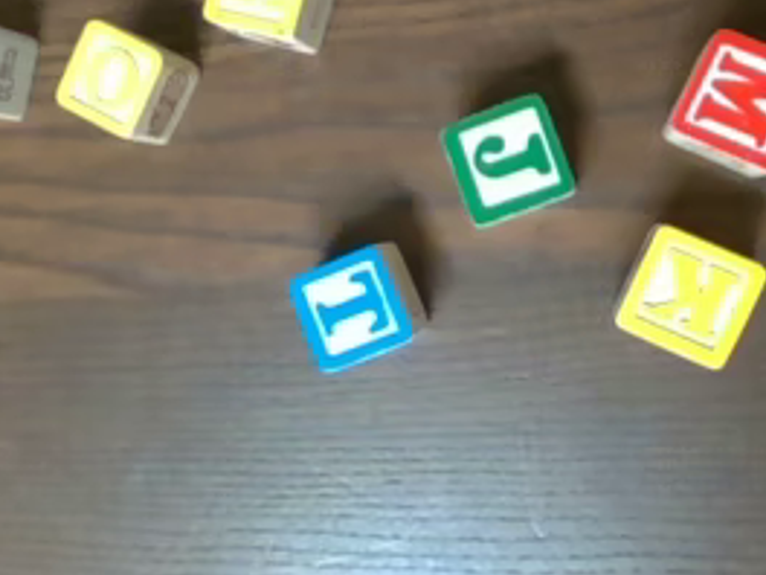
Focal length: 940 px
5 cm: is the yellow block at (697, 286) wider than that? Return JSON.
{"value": false}

